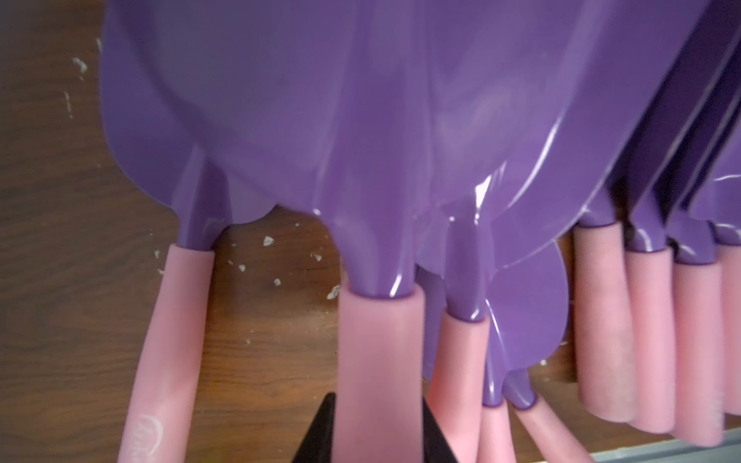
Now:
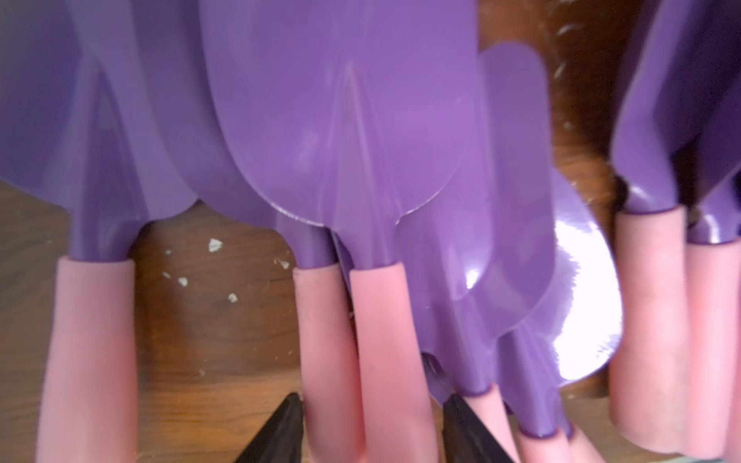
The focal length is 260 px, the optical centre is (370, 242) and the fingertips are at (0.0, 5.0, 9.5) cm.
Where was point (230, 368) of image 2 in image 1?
[270, 339]
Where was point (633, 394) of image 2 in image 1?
[592, 372]
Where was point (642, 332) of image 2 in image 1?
[595, 320]
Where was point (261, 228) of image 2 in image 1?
[302, 230]
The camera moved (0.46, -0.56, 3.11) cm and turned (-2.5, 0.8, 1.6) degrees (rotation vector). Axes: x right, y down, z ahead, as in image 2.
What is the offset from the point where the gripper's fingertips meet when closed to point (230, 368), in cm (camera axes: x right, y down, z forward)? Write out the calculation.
Same point in image 1: (270, 339)
Lens distortion: small
Without the rotation = (270, 339) rotated by (2.5, -0.8, -1.6) degrees = (270, 330)
Disparity in x = 270 - 230 = 40 px
Pixels from centre = 270 - 370 = -100 px
Depth = (focal length × move right - pixels from centre × move ahead) / disparity = (260 × 0.46 - (-100) × 3.11) / 40 = (119.6 - (-311)) / 40 = 430.6 / 40 = 10.8 cm
Right of the camera ≈ -5.8 cm
Down from the camera ≈ 4.9 cm
From the fingertips = (right, down, depth) - fingertips = (-5.8, 4.9, 10.8) - (0.0, 5.0, 9.5) = (-5.8, -0.1, 1.3) cm
If I closed now, would that point be between the fingertips? no
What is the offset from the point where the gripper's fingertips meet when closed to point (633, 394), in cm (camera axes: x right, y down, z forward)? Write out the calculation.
Same point in image 1: (592, 372)
Lens distortion: small
Without the rotation = (592, 372) rotated by (2.5, -0.8, -1.6) degrees = (585, 351)
Disparity in x = 585 - 633 = -48 px
Pixels from centre = 585 - 370 = 215 px
Depth = (focal length × move right - pixels from centre × move ahead) / disparity = (260 × 0.46 - 215 × 3.11) / (-48) = (119.6 - 668.65) / (-48) = -549.05 / (-48) = 11.4 cm
Right of the camera ≈ 11.6 cm
Down from the camera ≈ 6.3 cm
From the fingertips = (right, down, depth) - fingertips = (11.6, 6.3, 11.4) - (0.0, 5.0, 9.5) = (11.6, 1.3, 1.9) cm
If I closed now, would that point be between the fingertips? no
